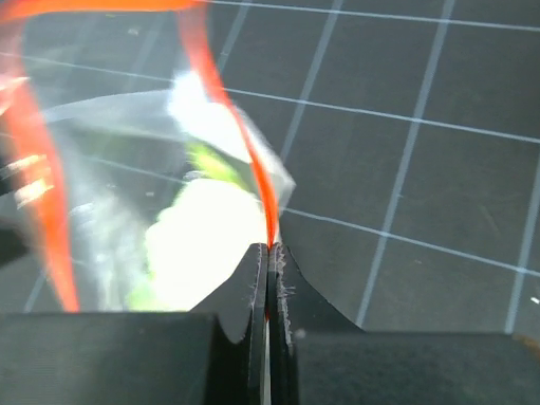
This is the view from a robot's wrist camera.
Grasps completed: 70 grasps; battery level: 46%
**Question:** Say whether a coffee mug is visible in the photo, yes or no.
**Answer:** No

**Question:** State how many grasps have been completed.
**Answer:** 70 grasps

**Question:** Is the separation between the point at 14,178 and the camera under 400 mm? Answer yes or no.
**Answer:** Yes

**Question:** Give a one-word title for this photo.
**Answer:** Grasp

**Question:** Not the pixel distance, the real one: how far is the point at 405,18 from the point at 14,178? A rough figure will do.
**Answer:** 365 mm

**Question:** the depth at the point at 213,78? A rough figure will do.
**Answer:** 443 mm

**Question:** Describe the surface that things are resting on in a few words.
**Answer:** Dark mat with grid lines

